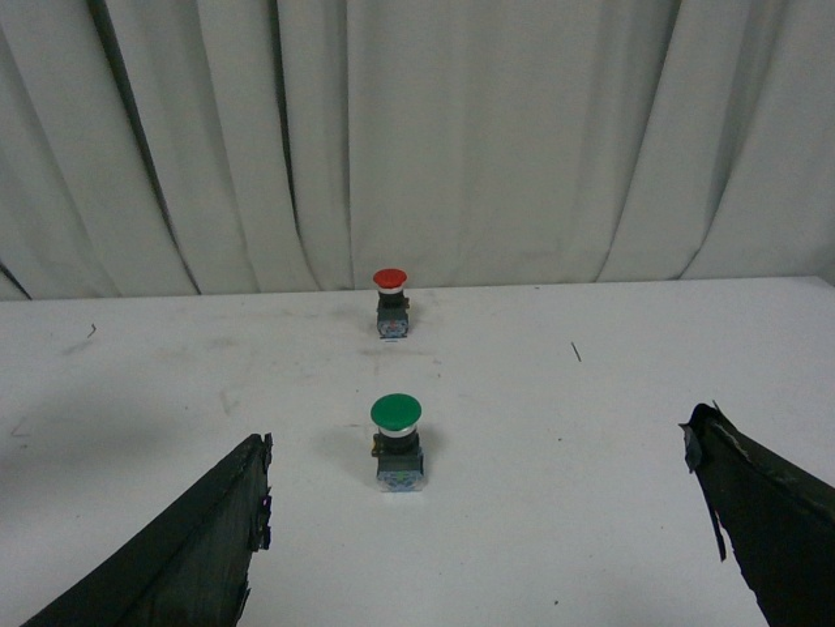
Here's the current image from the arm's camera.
Q1. Relative to the green-capped button at (395, 412), does the red-capped button at (393, 277) belong to the foreground or the background of the shot?
A1. the background

Q2. Considering only the red-capped button at (393, 277) and the green-capped button at (395, 412), is the red-capped button at (393, 277) in the foreground or the background?
A2. the background

